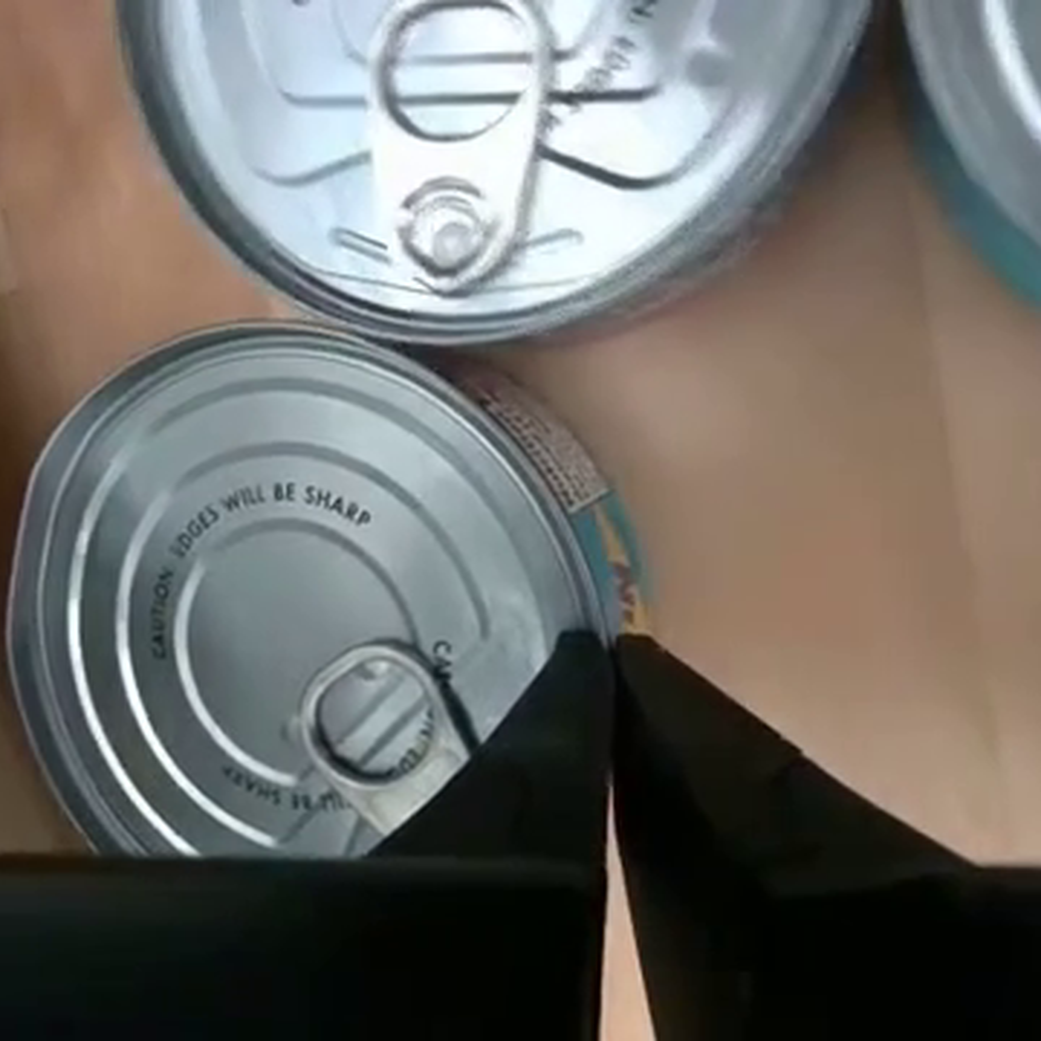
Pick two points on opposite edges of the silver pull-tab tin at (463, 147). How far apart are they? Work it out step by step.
Actual span: about 1.9 cm
Endpoints: (371, 147), (536, 147)
Span in the image = 536 - 371 = 165 px
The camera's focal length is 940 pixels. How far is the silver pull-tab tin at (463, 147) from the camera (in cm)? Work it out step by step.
Depth = focal length * actual span / span in the image = 940 * 1.9 / 165 = 10.8 cm
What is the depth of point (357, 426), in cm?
11.7
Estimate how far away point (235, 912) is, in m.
0.035
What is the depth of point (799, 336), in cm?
12.4
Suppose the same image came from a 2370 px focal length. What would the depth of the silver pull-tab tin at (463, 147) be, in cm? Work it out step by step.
Depth = focal length * actual span / span in the image = 2370 * 1.9 / 165 = 27.3 cm
